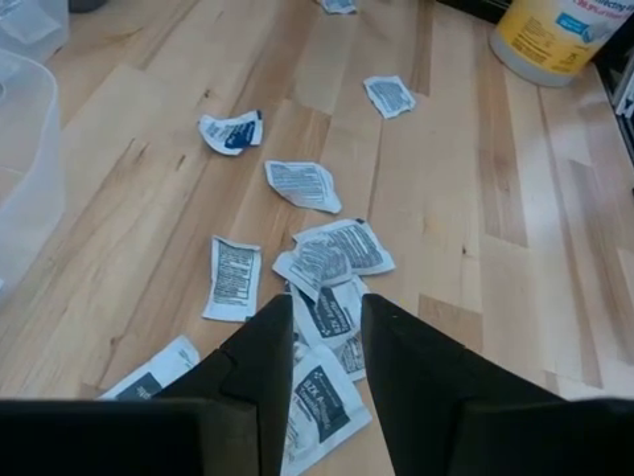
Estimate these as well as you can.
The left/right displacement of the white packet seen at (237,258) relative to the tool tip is 1.7 inches to the left.
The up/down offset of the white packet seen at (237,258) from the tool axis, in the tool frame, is 1.6 inches down.
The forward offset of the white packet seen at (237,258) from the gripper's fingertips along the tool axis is 5.6 inches.
